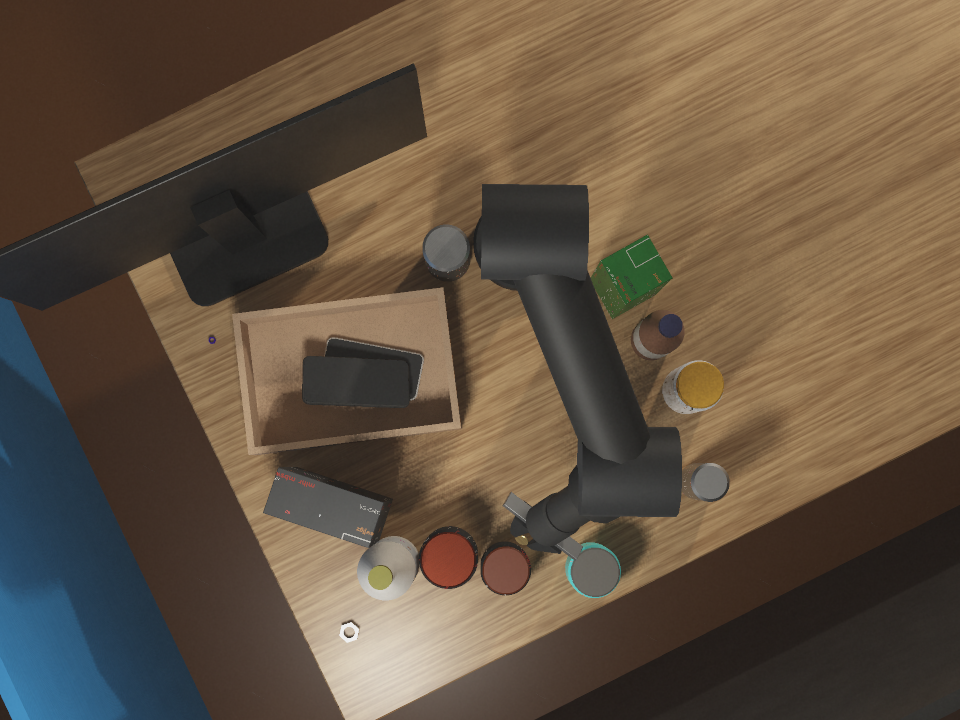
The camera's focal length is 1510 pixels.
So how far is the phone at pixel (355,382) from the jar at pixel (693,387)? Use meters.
0.48
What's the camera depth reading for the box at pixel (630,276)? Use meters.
2.00
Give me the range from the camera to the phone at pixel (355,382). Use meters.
2.15
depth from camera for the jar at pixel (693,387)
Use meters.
2.04
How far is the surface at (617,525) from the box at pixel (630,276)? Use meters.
0.39
